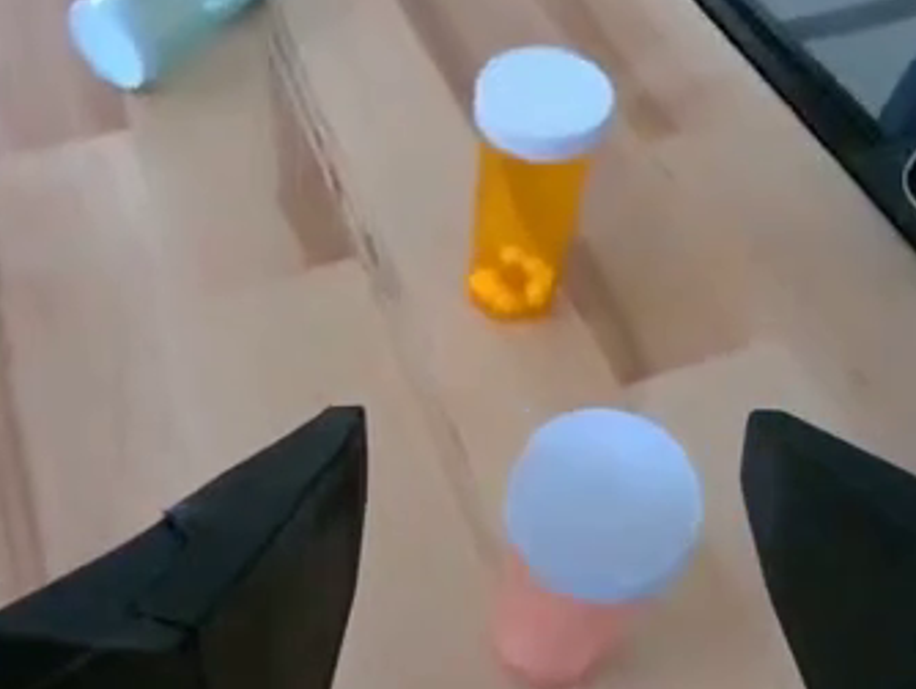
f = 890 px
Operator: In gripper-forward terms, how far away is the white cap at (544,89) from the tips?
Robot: about 7.9 cm
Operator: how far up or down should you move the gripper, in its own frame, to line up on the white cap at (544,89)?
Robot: up by 3.5 cm
